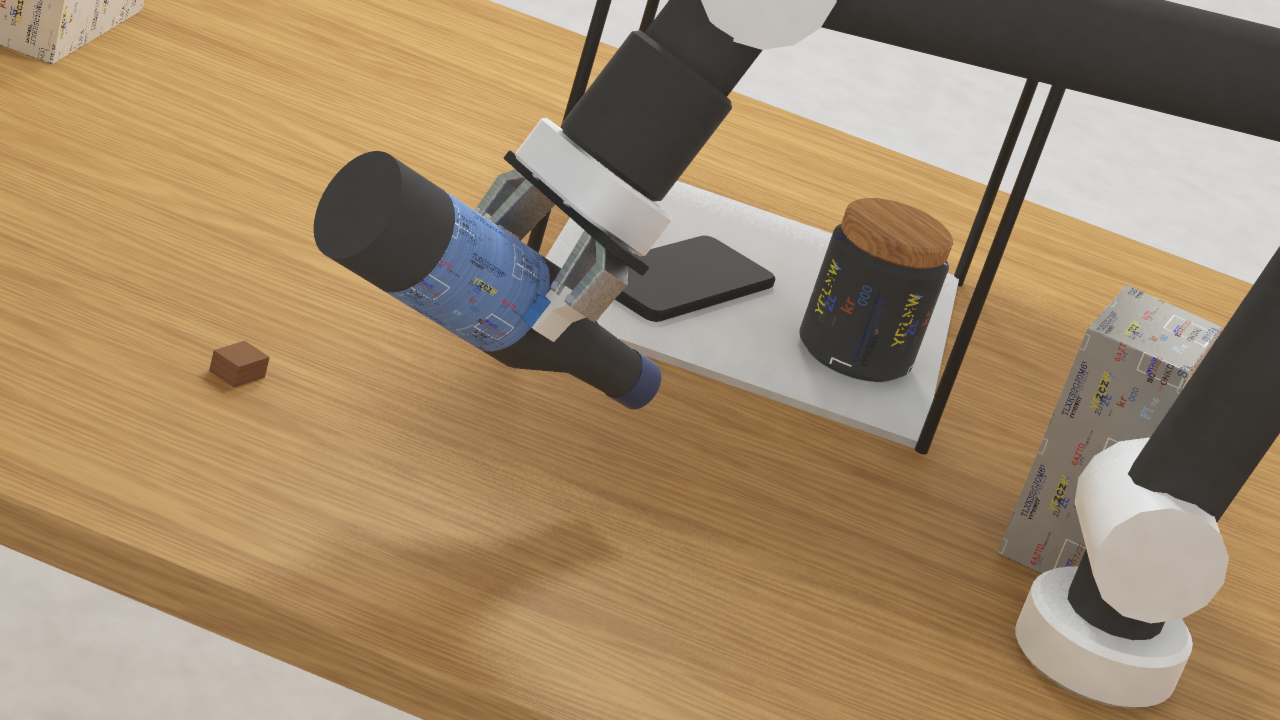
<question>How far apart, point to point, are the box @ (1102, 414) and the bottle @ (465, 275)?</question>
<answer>0.40 m</answer>
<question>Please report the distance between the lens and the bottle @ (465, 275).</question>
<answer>1.30 m</answer>
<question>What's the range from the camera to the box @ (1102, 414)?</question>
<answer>1.48 m</answer>
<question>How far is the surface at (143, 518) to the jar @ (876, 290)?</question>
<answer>0.54 m</answer>
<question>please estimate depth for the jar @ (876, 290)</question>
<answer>1.64 m</answer>
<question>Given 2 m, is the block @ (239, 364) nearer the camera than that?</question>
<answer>yes</answer>
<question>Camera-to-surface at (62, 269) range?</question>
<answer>1.52 m</answer>
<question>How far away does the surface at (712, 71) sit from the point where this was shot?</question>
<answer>1.32 m</answer>
